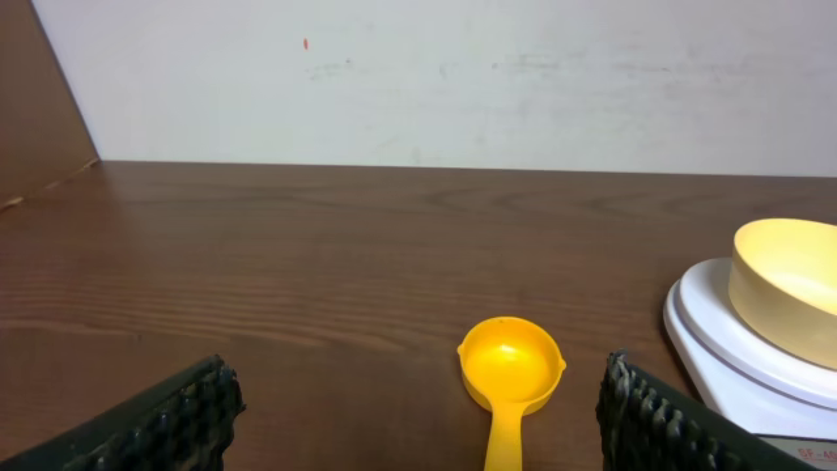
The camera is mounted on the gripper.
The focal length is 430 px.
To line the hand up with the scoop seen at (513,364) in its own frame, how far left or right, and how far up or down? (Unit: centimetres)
right: 6.4 cm / down: 13.7 cm
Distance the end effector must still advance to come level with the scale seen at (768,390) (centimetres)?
about 12.0 cm
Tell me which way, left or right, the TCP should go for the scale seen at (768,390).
right
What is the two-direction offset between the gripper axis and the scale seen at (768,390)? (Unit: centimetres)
right: 21.4 cm / down: 12.7 cm
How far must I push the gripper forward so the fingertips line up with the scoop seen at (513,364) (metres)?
about 0.155 m
